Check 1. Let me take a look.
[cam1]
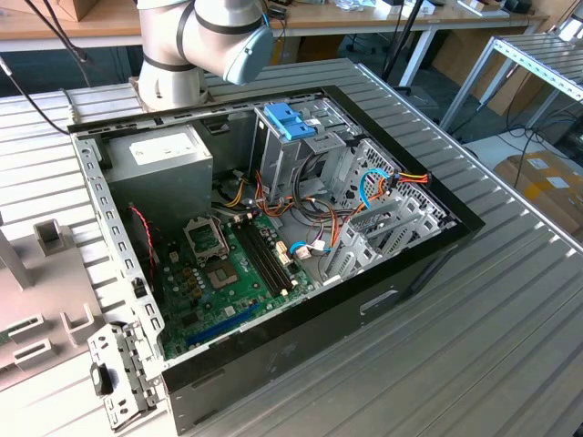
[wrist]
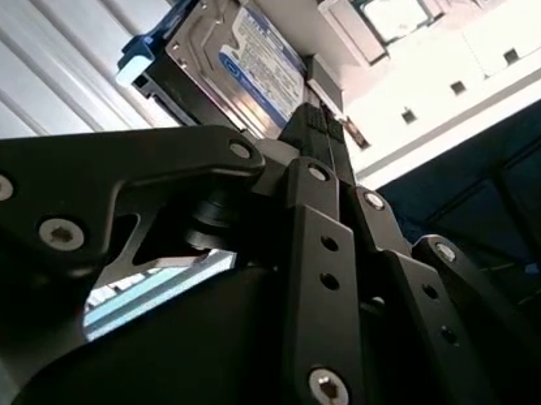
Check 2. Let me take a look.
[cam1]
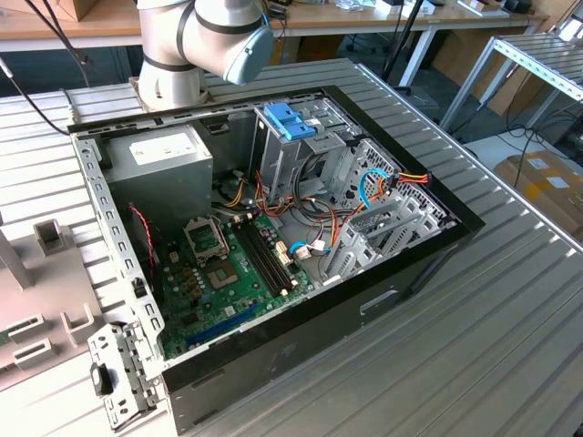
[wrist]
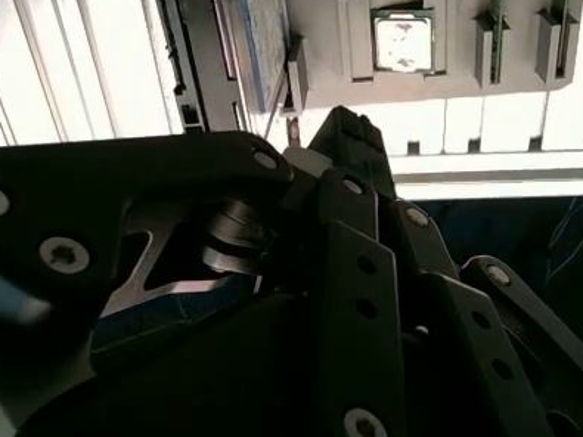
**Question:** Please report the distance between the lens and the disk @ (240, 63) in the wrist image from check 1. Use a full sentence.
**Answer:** The camera is separated from the disk @ (240, 63) in the wrist image from check 1 by 25.0 cm.

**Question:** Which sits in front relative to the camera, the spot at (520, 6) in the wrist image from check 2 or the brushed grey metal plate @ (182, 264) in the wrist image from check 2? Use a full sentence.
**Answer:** When the spot at (520, 6) in the wrist image from check 2 and the brushed grey metal plate @ (182, 264) in the wrist image from check 2 are compared by distance to the camera, the closer is the brushed grey metal plate @ (182, 264) in the wrist image from check 2.

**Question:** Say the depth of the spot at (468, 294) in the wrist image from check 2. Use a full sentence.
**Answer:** The spot at (468, 294) in the wrist image from check 2 sits 10.1 cm from the camera.

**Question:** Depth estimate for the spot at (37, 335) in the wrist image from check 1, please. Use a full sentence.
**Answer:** The image puts the spot at (37, 335) in the wrist image from check 1 at a depth of 7.1 cm.

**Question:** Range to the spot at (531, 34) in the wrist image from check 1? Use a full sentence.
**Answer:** The range from the camera to the spot at (531, 34) in the wrist image from check 1 is 33.7 cm.

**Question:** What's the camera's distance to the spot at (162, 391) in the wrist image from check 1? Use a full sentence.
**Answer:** The estimated depth of the spot at (162, 391) in the wrist image from check 1 from the camera is 6.4 cm.

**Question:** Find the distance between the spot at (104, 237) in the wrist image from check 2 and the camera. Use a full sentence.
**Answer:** Along the camera's viewing axis, the spot at (104, 237) in the wrist image from check 2 is 7.9 cm out.

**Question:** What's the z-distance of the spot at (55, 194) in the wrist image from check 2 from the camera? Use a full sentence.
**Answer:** The camera depth at the spot at (55, 194) in the wrist image from check 2 is 8.1 cm.

